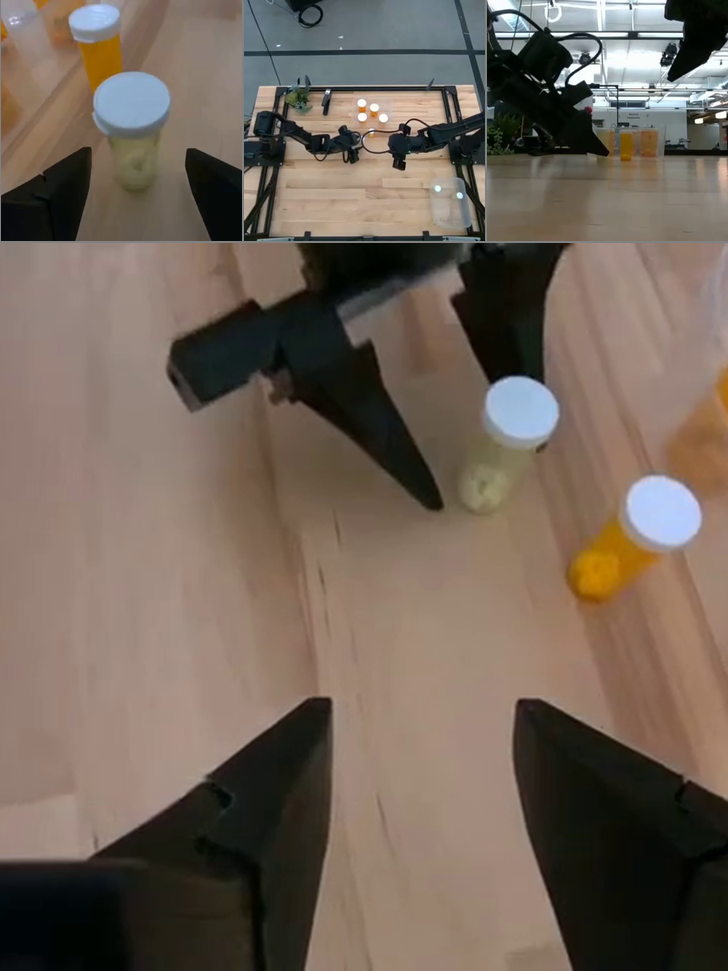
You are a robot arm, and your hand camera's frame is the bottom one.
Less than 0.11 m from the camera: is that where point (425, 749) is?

nope

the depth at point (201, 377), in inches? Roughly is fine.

9 in

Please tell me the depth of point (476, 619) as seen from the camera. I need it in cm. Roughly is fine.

27 cm

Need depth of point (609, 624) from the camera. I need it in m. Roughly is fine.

0.27 m

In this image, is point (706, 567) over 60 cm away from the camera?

nope

